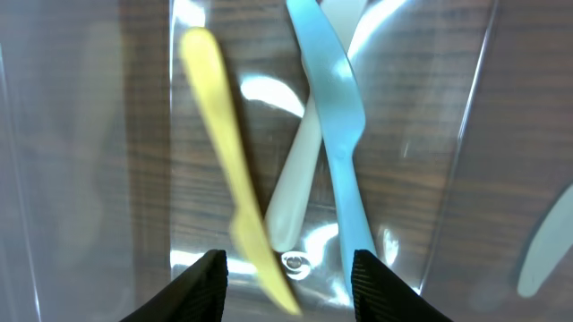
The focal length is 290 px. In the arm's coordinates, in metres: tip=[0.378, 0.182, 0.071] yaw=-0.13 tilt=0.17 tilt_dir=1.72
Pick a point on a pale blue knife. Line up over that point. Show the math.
Pale blue knife: pixel (335, 90)
Going straight down, the gripper lands at: (290, 191)
Gap right in the picture ~ 0.019 m
Gap up in the picture ~ 0.055 m
Picture right, in the arm's axes = (cos(yaw), sin(yaw)) = (cos(-0.13), sin(-0.13)) = (0.992, -0.130)
Picture up, in the arm's axes = (-sin(yaw), cos(yaw)) = (0.130, 0.992)
Move = gap right * picture right + gap up * picture up = 0.019 * (0.992, -0.130) + 0.055 * (0.130, 0.992) = (0.026, 0.052) m
New position = tip + move = (0.378, 0.182) + (0.026, 0.052) = (0.404, 0.234) m
Distance to move = sqrt(0.026**2 + 0.052**2) = 0.058 m
Lined up to begin with (within 0.02 m)? 0.058 >= 0.02, so no
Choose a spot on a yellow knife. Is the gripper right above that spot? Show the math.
Yellow knife: pixel (201, 57)
Going straight down, the gripper lands at: (290, 191)
Gap right in the picture ~ -0.045 m
Gap up in the picture ~ 0.070 m
Picture right, in the arm's axes = (cos(yaw), sin(yaw)) = (cos(-0.13), sin(-0.13)) = (0.992, -0.130)
Picture up, in the arm's axes = (-sin(yaw), cos(yaw)) = (0.130, 0.992)
Move = gap right * picture right + gap up * picture up = -0.045 * (0.992, -0.130) + 0.070 * (0.130, 0.992) = (-0.036, 0.075) m
New position = tip + move = (0.378, 0.182) + (-0.036, 0.075) = (0.342, 0.257) m
Distance to move = sqrt((-0.036)**2 + 0.075**2) = 0.083 m
Lined up (within 0.02 m)? 0.083 >= 0.02, so no
